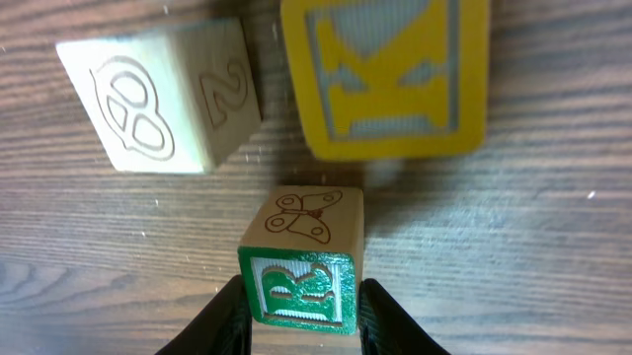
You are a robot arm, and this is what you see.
Q: I need the width of the white cube seen at (163,80). I need it in m. Digits only.
A: 0.039
Q: What's the camera depth reading for the green-faced cube seen at (301,247), in m? Digits only.
A: 0.078
Q: So how far is the white cube seen at (163,80) from the green-faced cube seen at (301,247), in m? Digits only.
A: 0.048
